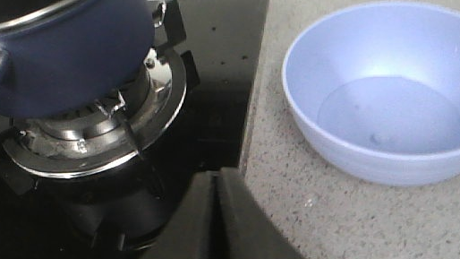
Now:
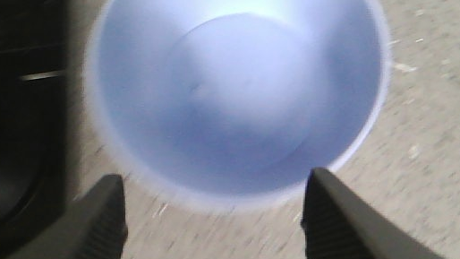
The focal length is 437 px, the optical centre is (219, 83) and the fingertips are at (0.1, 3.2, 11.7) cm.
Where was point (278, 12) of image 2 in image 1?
[426, 76]
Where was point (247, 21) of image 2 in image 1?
[398, 81]
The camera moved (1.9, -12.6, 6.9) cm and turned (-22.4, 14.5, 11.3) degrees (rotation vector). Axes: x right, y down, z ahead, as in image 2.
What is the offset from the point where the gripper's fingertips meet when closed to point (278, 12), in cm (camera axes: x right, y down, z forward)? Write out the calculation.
Match in image 1: (426, 76)
Lens distortion: small
Without the rotation = (426, 76) rotated by (22.4, -14.5, -11.3) degrees = (293, -129)
Disparity in y = -129 - 12 = -141 px
Pixels from centre = -129 - 83 = -212 px
Depth = (focal length * move down - pixels from centre * move ahead) / disparity = (437 * (-12.6) - (-212) * 6.9) / (-141) = (-5506.2 - (-1462.8)) / (-141) = -4043.4 / (-141) = 28.7 cm
Right of the camera = (x - centre x) * depth / focal length = (278 - 219) * 28.7 / 437 = 3.9 cm
Down from the camera = (y - centre y) * depth / focal length = (12 - 83) * 28.7 / 437 = -4.7 cm
From the fingertips = (right, down, depth) - fingertips = (3.9, -4.7, 28.7) - (0.1, 3.2, 11.7) = (3.8, -7.9, 17.0) cm
Between the fingers? no
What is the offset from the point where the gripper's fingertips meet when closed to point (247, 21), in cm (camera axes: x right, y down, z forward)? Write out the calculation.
Match in image 1: (398, 81)
Lens distortion: small
Without the rotation = (398, 81) rotated by (22.4, -14.5, -11.3) degrees = (267, -119)
Disparity in y = -119 - 21 = -140 px
Pixels from centre = -119 - 83 = -202 px
Depth = (focal length * move down - pixels from centre * move ahead) / disparity = (437 * (-12.6) - (-202) * 6.9) / (-140) = (-5506.2 - (-1393.8)) / (-140) = -4112.4 / (-140) = 29.4 cm
Right of the camera = (x - centre x) * depth / focal length = (247 - 219) * 29.4 / 437 = 1.9 cm
Down from the camera = (y - centre y) * depth / focal length = (21 - 83) * 29.4 / 437 = -4.2 cm
From the fingertips = (right, down, depth) - fingertips = (1.9, -4.2, 29.4) - (0.1, 3.2, 11.7) = (1.8, -7.4, 17.7) cm
Between the fingers? no
